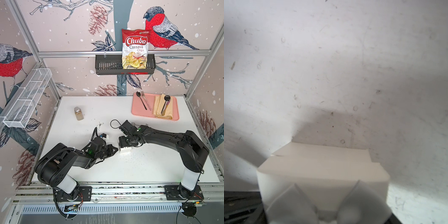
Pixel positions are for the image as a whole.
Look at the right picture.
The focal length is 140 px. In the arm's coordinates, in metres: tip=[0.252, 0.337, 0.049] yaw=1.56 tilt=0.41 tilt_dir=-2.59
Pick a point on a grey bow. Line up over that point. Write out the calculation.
Grey bow: pixel (362, 213)
Going straight down, the gripper lands at: (323, 206)
Error right in the image ~ 0.024 m
Error up in the image ~ 0.013 m (as if seen from straight overhead; perspective puts the point's pixel below the landing spot)
Image right, in the arm's axes = (cos(yaw), sin(yaw)) = (cos(1.56), sin(1.56)) = (0.011, 1.000)
Image up, in the arm's axes = (-sin(yaw), cos(yaw)) = (-1.000, 0.011)
Move = error right * image right + error up * image up = 0.024 * (0.011, 1.000) + 0.013 * (-1.000, 0.011) = (-0.013, 0.024) m
New position = tip + move = (0.252, 0.337) + (-0.013, 0.024) = (0.239, 0.361) m
Distance to move = sqrt((-0.013)**2 + 0.024**2) = 0.027 m
Lined up before the move (within 0.02 m)? 0.027 >= 0.02, so no
